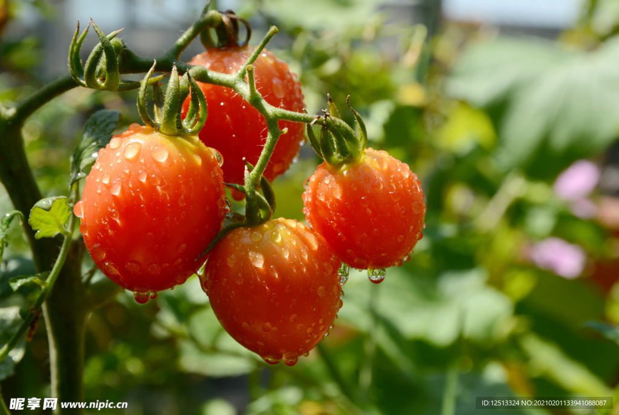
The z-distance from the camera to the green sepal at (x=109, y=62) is 160 millimetres.
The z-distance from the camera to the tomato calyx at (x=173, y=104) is 166 millimetres.
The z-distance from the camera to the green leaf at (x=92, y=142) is 192 millimetres.
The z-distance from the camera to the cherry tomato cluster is 171 millimetres.
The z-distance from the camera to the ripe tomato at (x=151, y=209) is 163 millimetres.
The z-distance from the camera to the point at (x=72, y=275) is 197 millimetres.
